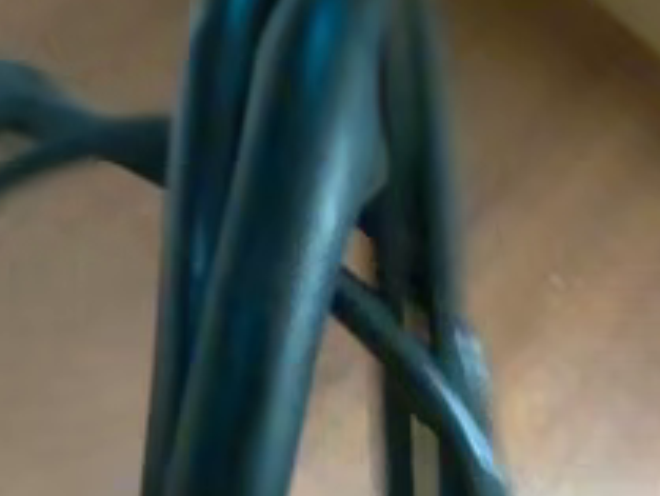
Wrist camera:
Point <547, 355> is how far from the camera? about 62cm
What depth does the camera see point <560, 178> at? about 71cm
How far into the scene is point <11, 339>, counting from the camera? about 48cm
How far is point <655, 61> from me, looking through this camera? about 82cm
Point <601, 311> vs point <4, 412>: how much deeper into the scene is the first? about 20cm
